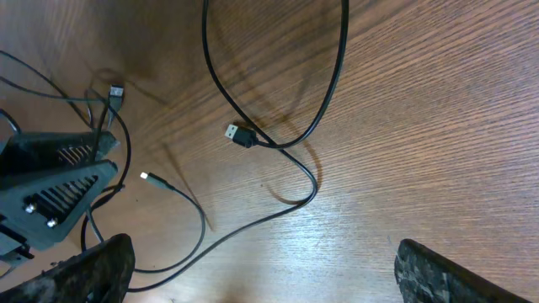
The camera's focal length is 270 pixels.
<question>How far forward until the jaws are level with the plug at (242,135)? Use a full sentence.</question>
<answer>The fingertips would draw even with the plug at (242,135) after a forward move of 5.7 in.</answer>
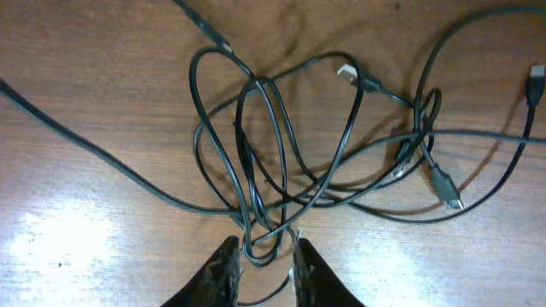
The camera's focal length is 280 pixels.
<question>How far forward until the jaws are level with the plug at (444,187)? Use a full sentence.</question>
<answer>The fingertips would draw even with the plug at (444,187) after a forward move of 4.8 in.</answer>
